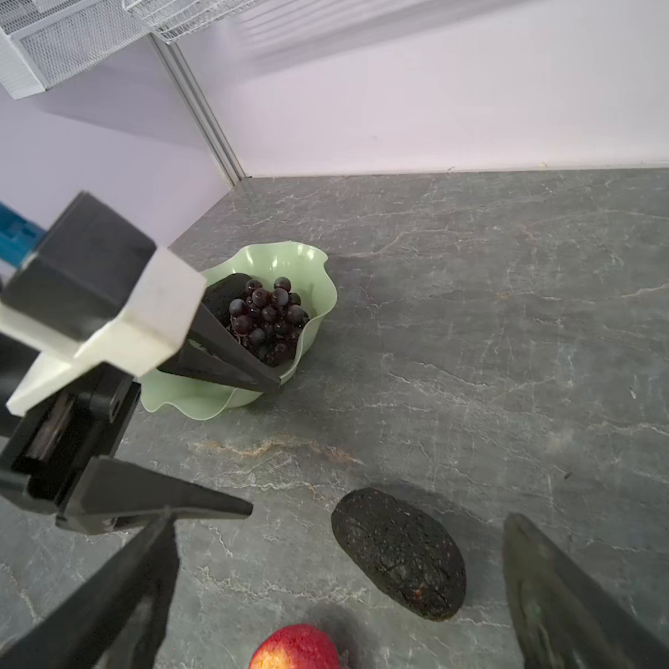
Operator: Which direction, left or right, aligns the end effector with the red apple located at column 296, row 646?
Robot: left
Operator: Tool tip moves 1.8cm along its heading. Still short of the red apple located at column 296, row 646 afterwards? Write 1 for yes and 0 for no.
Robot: 1
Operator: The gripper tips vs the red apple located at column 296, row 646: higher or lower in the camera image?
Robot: higher
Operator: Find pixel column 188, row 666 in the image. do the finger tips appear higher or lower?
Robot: higher
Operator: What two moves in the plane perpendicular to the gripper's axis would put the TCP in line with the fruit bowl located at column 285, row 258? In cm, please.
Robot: left by 5.6 and down by 5.1
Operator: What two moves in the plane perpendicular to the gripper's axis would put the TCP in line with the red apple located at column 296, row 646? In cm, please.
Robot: left by 2.0 and down by 15.0
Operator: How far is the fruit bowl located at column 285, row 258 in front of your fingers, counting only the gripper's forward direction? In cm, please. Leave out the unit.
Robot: 37.1
